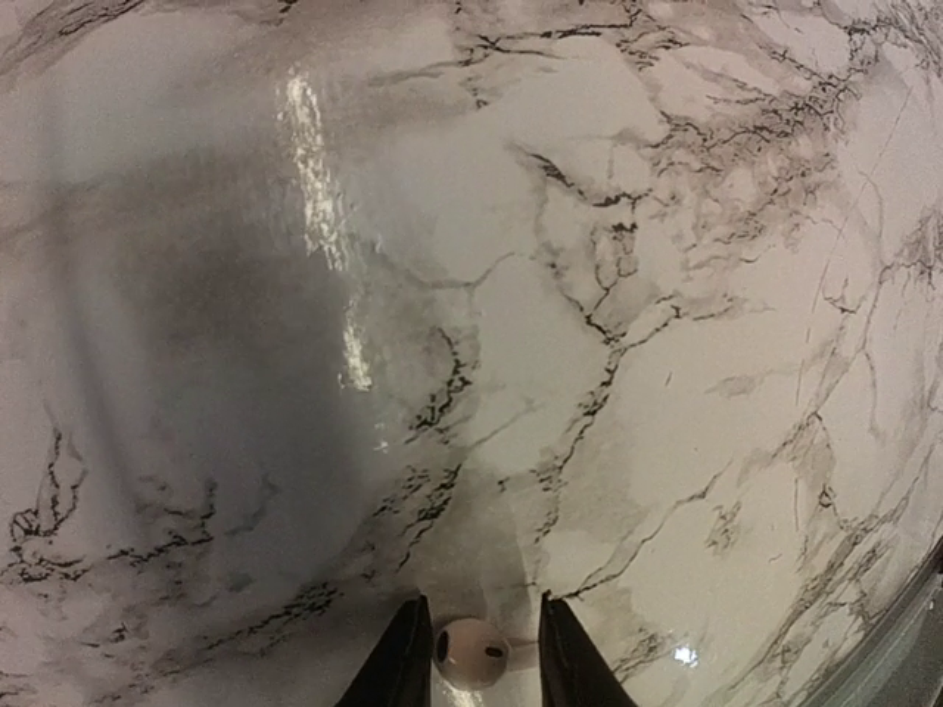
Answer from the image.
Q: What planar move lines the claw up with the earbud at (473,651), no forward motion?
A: 0.2 cm to the left, 0.8 cm down.
